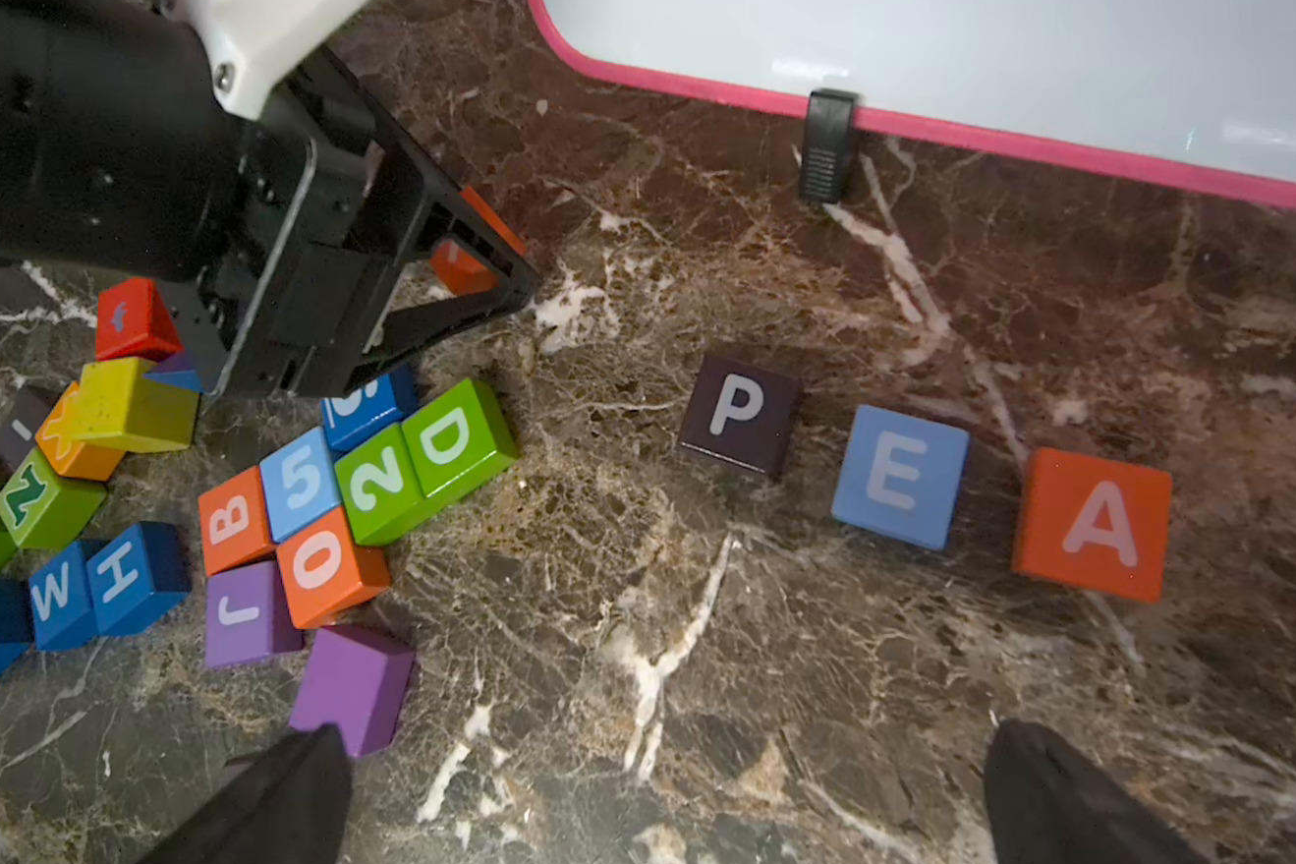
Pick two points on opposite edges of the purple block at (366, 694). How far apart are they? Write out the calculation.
Actual size ~ 3.3 cm
Edge pixels: (304, 676), (400, 705)
Size in pixels = sqrt((400 - 304)**2 + (705 - 676)**2) = 100 px
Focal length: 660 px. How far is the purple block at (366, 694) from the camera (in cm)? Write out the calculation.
Depth = focal length * actual size / size in pixels = 660 * 3.3 / 100 = 21.8 cm
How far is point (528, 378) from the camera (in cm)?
23.8
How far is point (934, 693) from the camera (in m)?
0.18
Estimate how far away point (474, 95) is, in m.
0.28
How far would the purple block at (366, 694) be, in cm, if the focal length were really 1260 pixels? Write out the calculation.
Depth = focal length * actual size / size in pixels = 1260 * 3.3 / 100 = 41.6 cm
